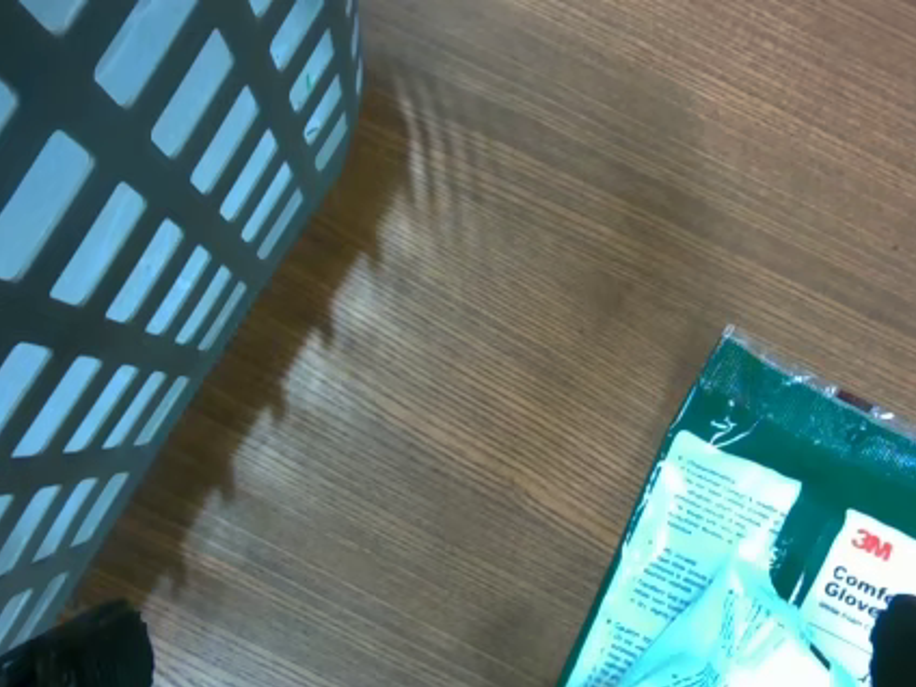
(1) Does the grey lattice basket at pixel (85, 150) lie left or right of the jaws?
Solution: Left.
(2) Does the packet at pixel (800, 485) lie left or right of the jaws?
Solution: Right.
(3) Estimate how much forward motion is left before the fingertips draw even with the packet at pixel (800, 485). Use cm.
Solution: 15.7cm.
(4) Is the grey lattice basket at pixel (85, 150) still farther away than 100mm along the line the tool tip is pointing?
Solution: Nope.
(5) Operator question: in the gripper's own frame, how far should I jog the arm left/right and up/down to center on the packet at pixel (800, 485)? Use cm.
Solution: 11.0cm right / 8.0cm down.
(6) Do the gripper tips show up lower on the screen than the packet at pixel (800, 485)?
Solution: Yep.
